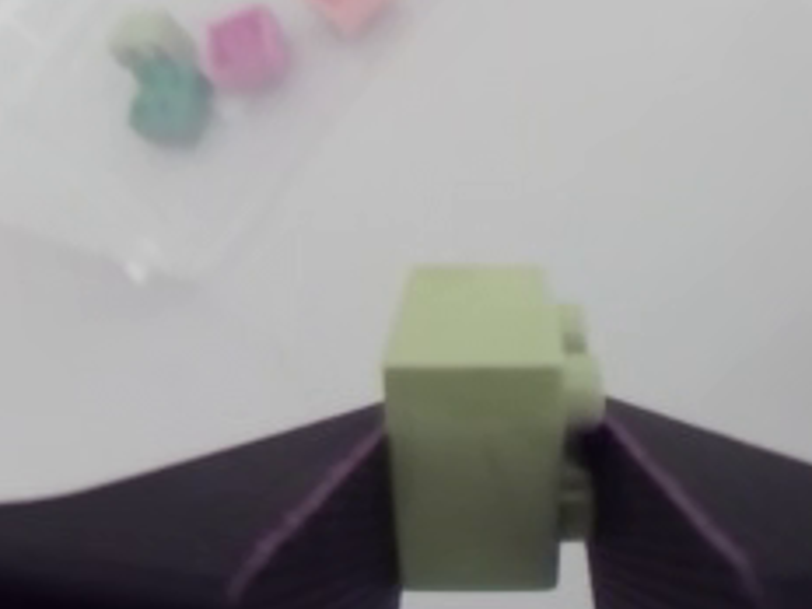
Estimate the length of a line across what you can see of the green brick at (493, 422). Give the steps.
Real span ≈ 4.3 cm
Edges: (493, 267), (493, 589)
Span in the image = 589 − 267 = 322 px
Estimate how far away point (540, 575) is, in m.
0.092
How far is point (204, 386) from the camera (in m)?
0.312
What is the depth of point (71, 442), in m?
0.316
